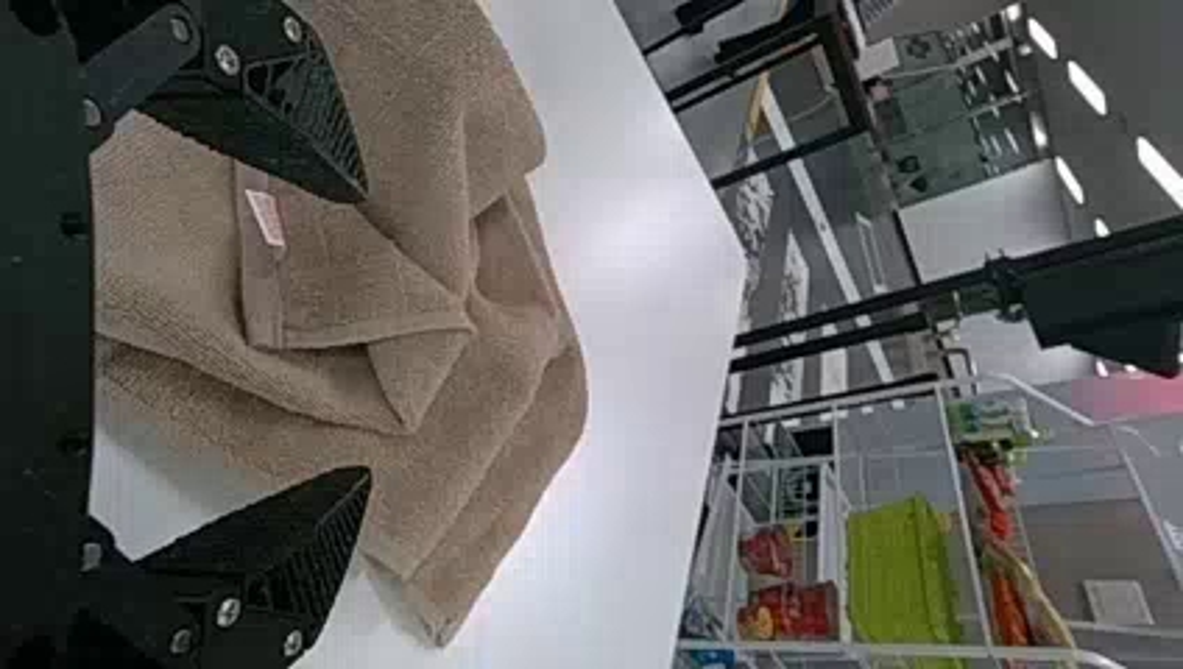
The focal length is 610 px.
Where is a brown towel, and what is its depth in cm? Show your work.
Location: (338, 335)
Edges: (229, 461), (506, 59)
Size in pixels = √((506 - 229)² + (461 - 59)²) = 488 px
True size ≈ 23.1 cm
Depth = focal length · true size / size in pixels = 610 · 23.1 / 488 = 28.9 cm
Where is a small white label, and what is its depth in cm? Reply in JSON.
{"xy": [263, 207], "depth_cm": 26.6}
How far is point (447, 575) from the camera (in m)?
0.320
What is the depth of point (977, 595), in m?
1.244
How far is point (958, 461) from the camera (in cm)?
152.5
